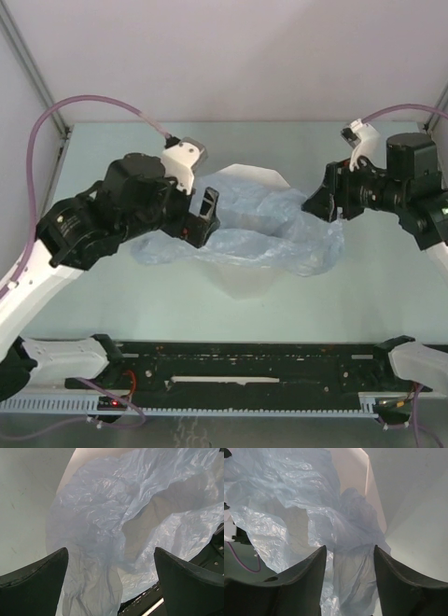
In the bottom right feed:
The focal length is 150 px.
Prompt: Let me know the depth of the bag near (355, 563). In cm, please.
Response: 16.7

Prompt: How far does the camera sit from the spot at pixel (447, 500) (cm)?
Response: 36.8

Prompt: Depth of the spot at pixel (234, 478) from the viewer (cm)?
Response: 23.4

Prompt: Which one is deeper in the image, the spot at pixel (299, 577) or the spot at pixel (245, 488)?
Response: spot at pixel (245, 488)

Prompt: Which has the larger depth value, the spot at pixel (429, 465) or the spot at pixel (348, 548)?
Response: spot at pixel (429, 465)

Prompt: Camera distance of the spot at pixel (430, 565) (cm)?
Response: 36.6

